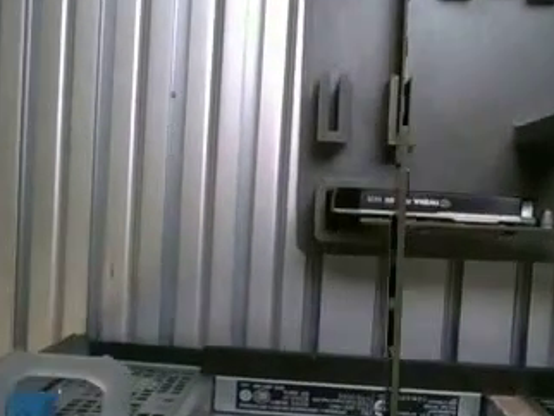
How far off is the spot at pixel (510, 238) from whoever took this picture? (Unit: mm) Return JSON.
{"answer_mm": 362}
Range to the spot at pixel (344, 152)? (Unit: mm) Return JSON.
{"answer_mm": 366}
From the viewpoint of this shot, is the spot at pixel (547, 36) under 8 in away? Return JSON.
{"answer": false}
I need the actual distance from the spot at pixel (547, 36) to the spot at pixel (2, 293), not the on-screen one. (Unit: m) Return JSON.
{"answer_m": 0.328}
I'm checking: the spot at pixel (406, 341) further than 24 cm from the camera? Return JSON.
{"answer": true}
